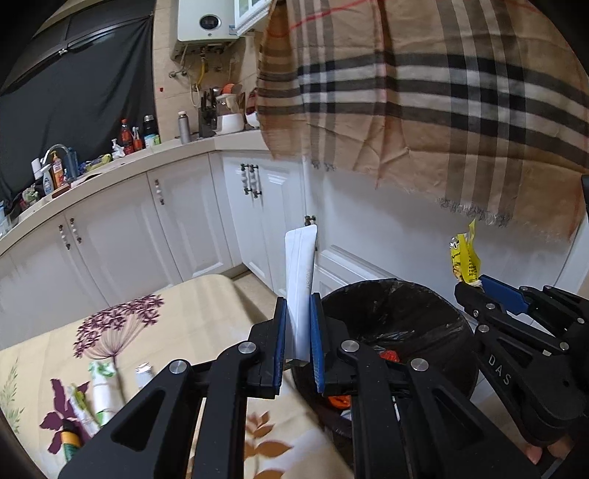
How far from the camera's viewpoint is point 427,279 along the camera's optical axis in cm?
37.3

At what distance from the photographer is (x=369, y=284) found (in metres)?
0.371

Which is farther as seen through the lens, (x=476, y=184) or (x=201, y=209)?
(x=201, y=209)

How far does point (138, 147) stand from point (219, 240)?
2.886 ft

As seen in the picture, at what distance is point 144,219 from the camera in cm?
82.0

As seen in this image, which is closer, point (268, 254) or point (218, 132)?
point (268, 254)

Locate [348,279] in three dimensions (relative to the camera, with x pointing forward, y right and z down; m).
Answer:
(0.565, 0.129, 0.082)

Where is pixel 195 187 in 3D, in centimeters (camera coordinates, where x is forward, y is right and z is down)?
(92.7, -46.3, -27.1)

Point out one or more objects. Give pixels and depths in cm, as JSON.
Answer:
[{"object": "floral-clothed bench", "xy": [206, 317], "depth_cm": 23.5}, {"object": "flat white packet", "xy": [301, 280], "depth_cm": 12.9}]

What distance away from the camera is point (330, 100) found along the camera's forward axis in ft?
1.070

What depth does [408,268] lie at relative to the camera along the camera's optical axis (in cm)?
40.4

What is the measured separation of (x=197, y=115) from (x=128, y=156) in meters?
0.526

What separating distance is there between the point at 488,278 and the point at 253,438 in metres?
0.223

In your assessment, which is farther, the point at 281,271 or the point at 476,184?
the point at 281,271

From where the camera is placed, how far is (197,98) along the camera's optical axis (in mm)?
1144

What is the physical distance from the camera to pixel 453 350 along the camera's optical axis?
25.7 cm

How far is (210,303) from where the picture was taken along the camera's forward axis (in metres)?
0.255

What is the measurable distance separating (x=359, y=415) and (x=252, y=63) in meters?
1.498
